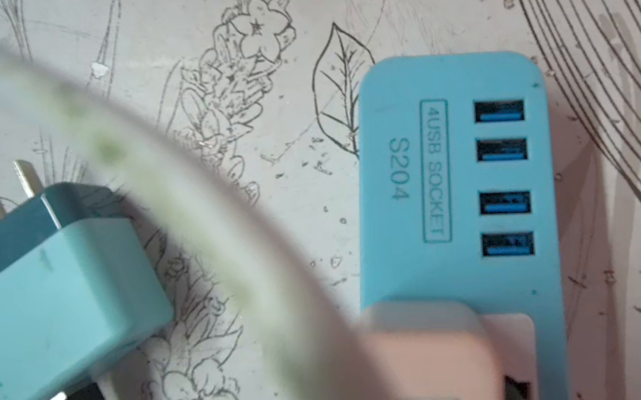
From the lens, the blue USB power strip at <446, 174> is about 12 cm away.
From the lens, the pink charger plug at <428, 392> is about 8 cm away.
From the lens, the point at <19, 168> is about 18 cm away.
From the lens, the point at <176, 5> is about 18 cm away.
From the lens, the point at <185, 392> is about 17 cm away.
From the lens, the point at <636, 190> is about 14 cm away.
